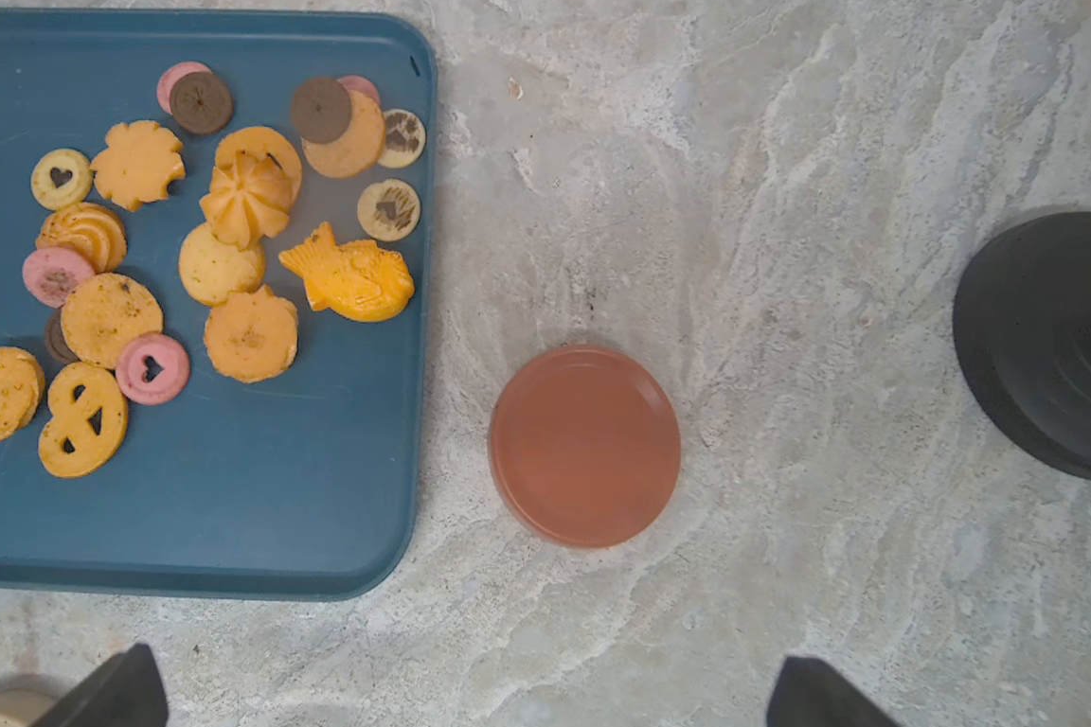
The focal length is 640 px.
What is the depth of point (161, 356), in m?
0.298
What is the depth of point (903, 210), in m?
0.314
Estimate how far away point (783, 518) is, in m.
0.284
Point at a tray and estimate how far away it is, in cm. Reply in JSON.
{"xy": [255, 493], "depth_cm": 29.3}
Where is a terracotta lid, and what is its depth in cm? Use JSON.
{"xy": [582, 418], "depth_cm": 27.9}
